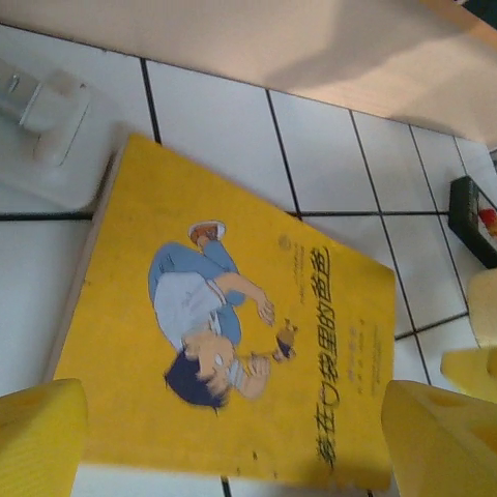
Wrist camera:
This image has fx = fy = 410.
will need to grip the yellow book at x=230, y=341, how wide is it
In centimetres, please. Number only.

14.3

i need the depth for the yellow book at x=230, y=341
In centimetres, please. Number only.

20.4

